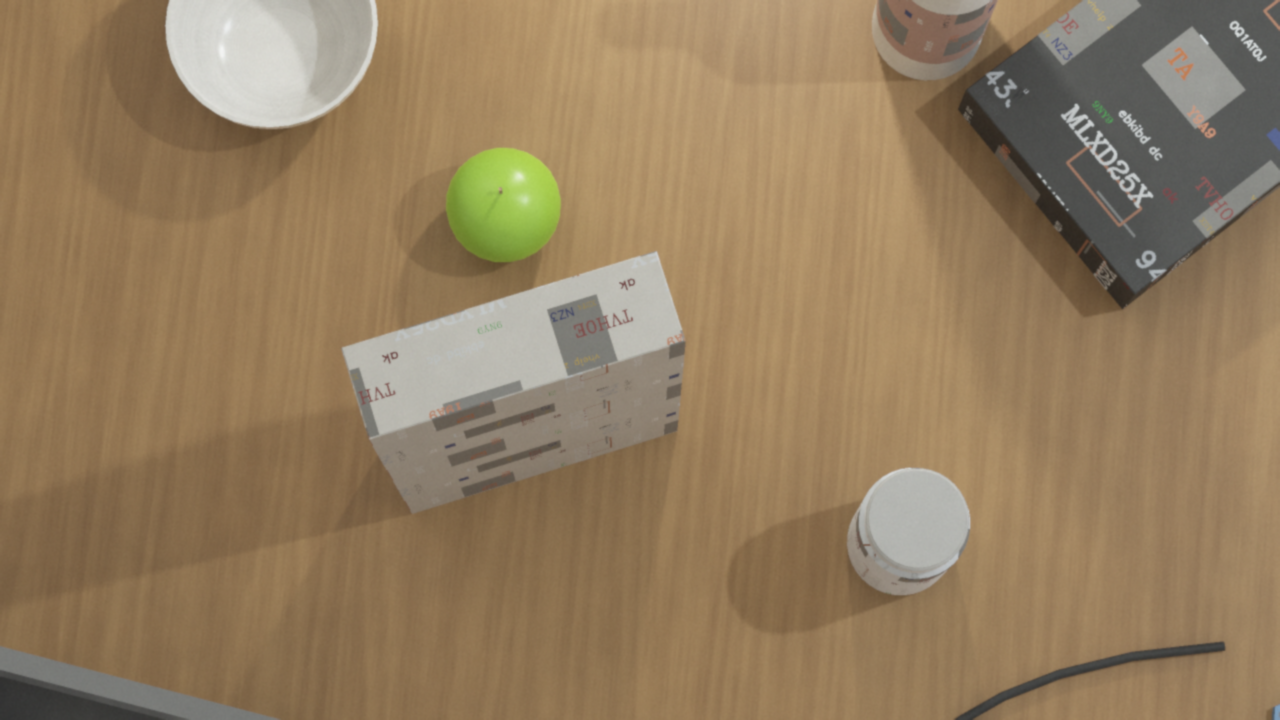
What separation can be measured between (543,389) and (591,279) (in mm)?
67

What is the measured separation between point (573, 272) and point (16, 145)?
39.0cm

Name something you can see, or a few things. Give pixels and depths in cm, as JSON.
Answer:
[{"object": "jar", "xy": [908, 531], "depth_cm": 179.5}]

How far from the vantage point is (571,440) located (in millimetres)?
1833

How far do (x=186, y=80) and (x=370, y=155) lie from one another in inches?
5.34

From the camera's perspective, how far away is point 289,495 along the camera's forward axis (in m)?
1.927

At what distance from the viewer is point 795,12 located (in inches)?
78.27

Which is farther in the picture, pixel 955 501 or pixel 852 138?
pixel 852 138

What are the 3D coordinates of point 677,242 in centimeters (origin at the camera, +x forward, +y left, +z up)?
(195.8, -2.5, 8.0)

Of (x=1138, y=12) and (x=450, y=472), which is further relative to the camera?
(x=1138, y=12)

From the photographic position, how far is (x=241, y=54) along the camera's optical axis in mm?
1978

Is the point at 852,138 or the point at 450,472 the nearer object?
the point at 450,472

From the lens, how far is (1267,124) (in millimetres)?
1922

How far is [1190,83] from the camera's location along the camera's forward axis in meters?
1.927

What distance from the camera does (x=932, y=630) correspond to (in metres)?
1.911

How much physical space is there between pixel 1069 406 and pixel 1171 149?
18.4 centimetres

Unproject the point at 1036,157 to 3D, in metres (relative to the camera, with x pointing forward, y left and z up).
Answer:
(1.917, -0.263, 0.134)

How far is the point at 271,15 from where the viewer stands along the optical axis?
198.3 cm
